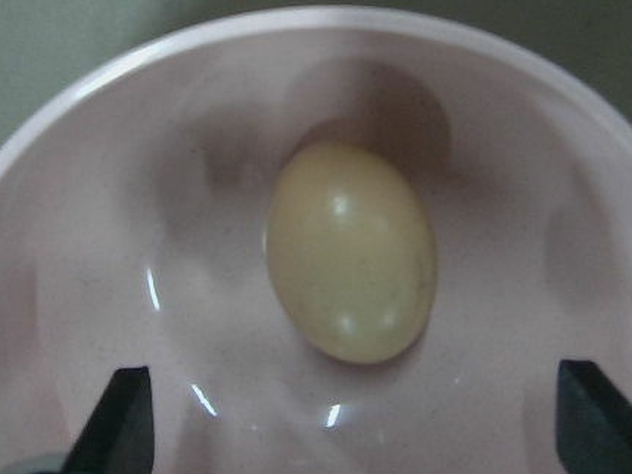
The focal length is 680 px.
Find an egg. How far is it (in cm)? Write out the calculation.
Pixel: (351, 252)
Edges: (351, 144), (351, 364)
Size in pixels = 364 - 144 = 220 px
Real size ~ 5.4 cm
Distance = focal length * real size / size in pixels = 680 * 5.4 / 220 = 16.7 cm
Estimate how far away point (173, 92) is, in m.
0.161
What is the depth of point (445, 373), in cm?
19.2
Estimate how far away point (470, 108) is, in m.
0.165
